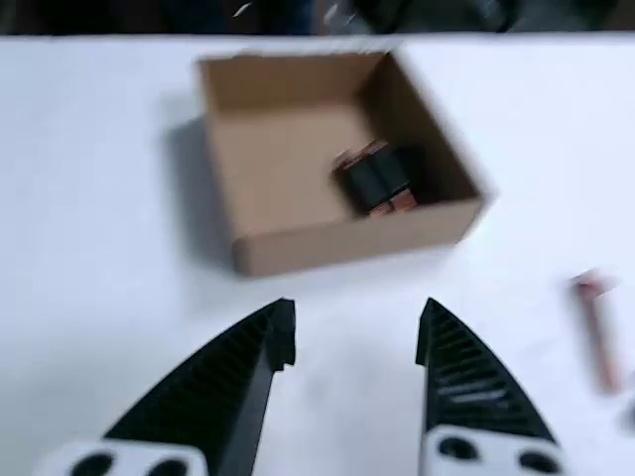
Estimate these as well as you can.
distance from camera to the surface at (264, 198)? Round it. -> 0.31 meters
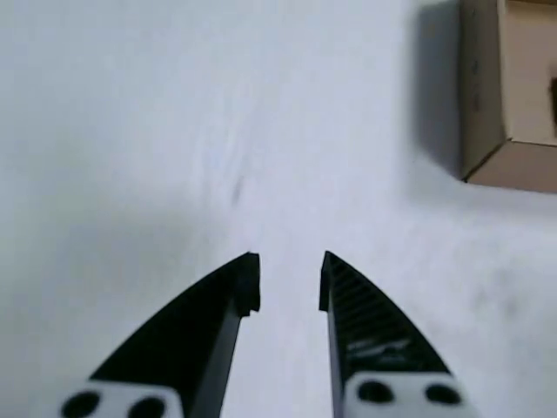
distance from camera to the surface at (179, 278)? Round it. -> 0.22 meters
